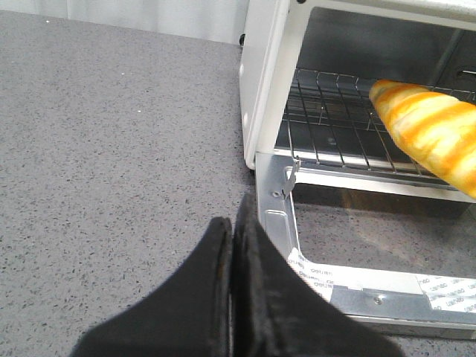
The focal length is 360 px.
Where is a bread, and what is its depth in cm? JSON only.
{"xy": [432, 126], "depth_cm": 31.2}
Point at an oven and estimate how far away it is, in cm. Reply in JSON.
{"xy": [314, 96], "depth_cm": 49.7}
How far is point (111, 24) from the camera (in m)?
0.660
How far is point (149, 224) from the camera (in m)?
0.322
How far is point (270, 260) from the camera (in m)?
0.089
